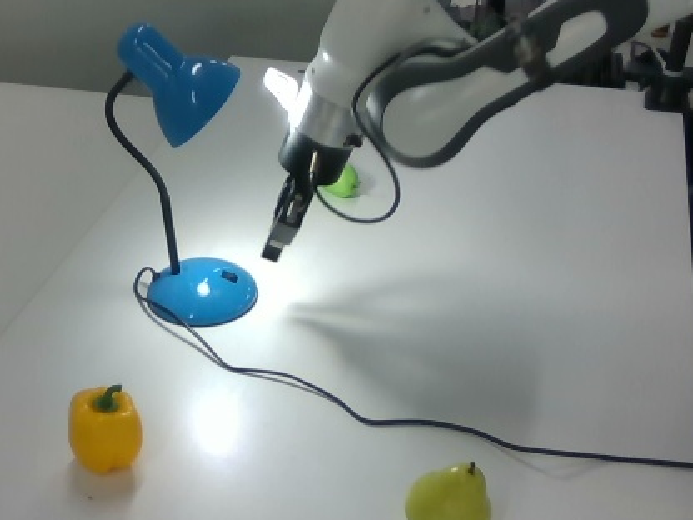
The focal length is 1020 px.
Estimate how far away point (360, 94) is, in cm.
103.5
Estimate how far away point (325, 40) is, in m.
1.024
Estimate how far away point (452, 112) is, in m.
0.922
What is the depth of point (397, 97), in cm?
93.3
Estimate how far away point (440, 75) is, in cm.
91.7
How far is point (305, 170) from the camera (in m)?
1.103
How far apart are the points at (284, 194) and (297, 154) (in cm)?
6.2
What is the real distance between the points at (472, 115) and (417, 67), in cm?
7.0
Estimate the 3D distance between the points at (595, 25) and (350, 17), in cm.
23.5
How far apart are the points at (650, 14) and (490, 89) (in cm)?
14.3
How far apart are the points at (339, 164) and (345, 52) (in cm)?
13.6
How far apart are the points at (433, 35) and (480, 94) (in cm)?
11.7
